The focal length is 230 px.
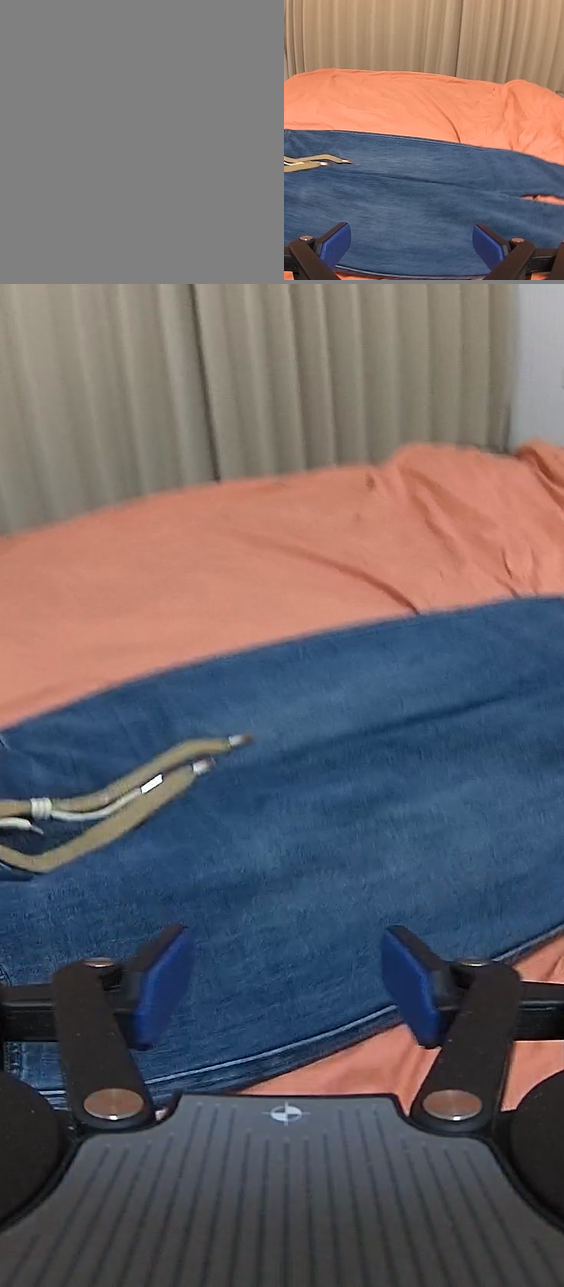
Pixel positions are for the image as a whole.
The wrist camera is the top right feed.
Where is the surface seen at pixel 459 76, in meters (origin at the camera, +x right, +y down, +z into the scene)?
(0.262, -0.474, 1.683)

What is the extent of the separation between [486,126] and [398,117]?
0.917 ft

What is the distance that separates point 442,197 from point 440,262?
0.13m

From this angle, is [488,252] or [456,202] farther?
[456,202]

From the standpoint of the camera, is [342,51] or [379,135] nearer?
[379,135]

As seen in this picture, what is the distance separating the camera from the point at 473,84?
104.9 centimetres

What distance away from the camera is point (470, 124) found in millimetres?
728

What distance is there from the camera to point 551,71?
5.211ft

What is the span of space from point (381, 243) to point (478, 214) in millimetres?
173

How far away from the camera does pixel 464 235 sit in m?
0.36

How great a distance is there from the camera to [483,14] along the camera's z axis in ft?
4.78

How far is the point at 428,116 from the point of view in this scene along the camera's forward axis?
0.74m

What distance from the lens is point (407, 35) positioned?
1.55 meters

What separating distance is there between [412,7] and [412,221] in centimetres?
152.8

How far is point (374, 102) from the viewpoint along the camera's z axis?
2.631 feet

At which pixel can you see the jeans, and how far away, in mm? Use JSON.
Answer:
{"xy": [416, 197], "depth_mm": 415}

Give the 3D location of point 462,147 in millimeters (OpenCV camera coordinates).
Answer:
(101, 20, 613)

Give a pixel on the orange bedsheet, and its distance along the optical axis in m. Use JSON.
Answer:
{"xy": [416, 106], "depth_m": 0.797}

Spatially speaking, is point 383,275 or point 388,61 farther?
point 388,61
